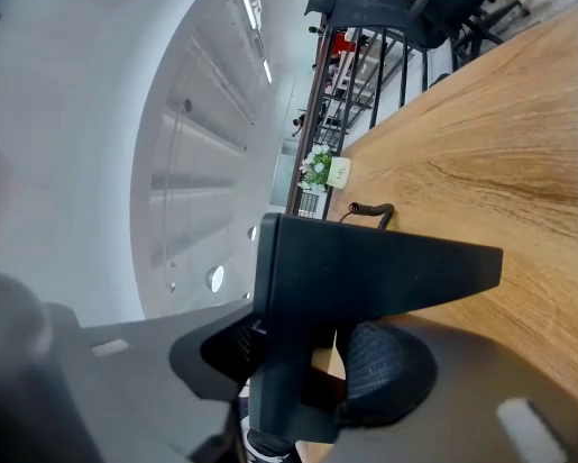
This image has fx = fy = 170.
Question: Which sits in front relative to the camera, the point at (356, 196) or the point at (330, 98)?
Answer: The point at (356, 196)

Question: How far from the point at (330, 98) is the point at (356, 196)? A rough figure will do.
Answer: 2815 millimeters

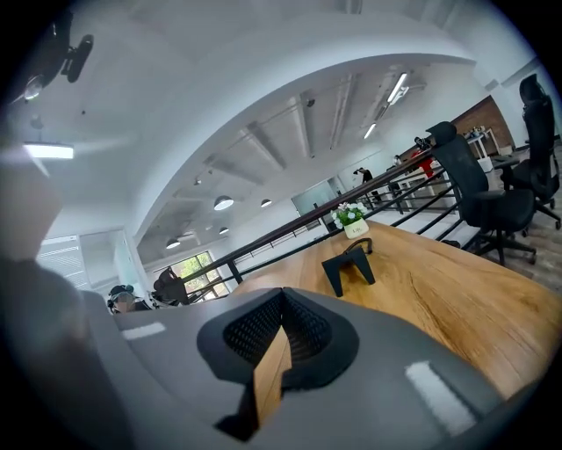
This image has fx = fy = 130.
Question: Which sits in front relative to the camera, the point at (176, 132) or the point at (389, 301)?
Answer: The point at (389, 301)

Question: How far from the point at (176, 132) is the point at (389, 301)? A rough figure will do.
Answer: 2269 millimeters

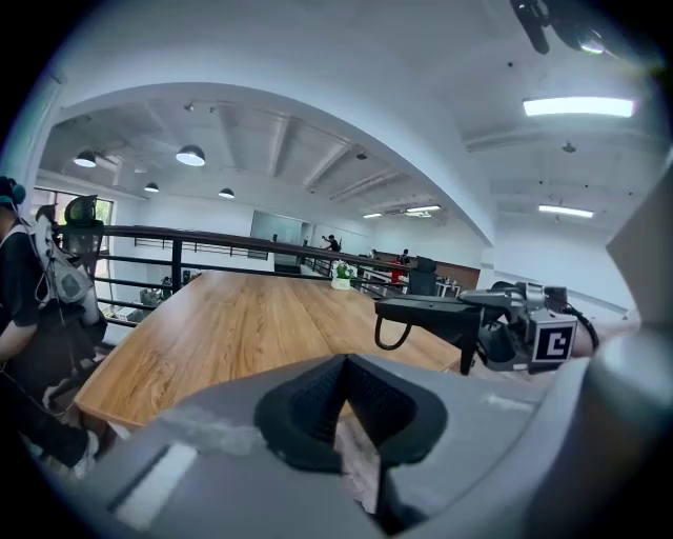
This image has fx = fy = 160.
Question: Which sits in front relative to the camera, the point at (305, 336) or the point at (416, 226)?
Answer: The point at (305, 336)

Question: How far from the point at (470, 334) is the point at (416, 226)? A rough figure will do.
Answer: 5913 millimeters

